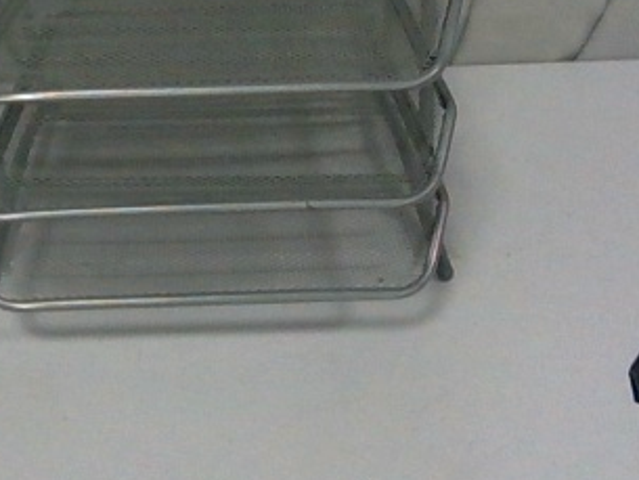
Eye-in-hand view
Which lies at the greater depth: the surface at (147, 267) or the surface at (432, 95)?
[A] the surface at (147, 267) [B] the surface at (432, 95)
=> A
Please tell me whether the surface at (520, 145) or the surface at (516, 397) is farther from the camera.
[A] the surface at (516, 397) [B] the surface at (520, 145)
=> B
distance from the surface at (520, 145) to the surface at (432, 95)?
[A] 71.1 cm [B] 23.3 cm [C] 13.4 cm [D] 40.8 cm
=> B
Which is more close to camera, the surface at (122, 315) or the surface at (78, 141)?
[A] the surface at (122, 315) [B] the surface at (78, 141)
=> A
